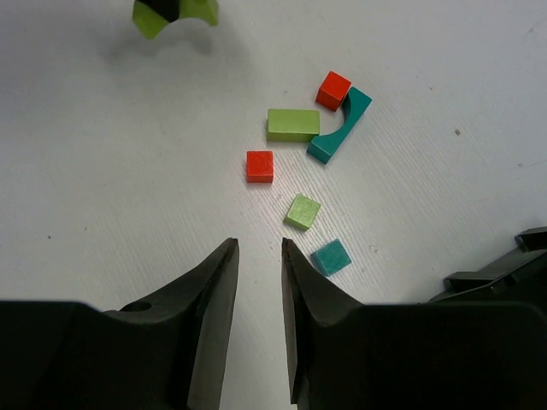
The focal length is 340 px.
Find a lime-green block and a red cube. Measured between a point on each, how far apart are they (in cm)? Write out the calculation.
Lime-green block: at (289, 125), depth ≈ 32.2 cm
Red cube: at (335, 87), depth ≈ 33.1 cm
Gap in the image plane ≈ 6.1 cm
Depth gap = 33.1 − 32.2 = 0.9 cm
Distance = √(gap in the image plane² + depth gap²) = √(6.1² + 0.9²) = 6.2 cm
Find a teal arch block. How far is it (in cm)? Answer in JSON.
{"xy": [323, 145], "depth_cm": 32.1}
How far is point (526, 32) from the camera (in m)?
0.38
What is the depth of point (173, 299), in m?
0.08
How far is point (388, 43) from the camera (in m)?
0.37
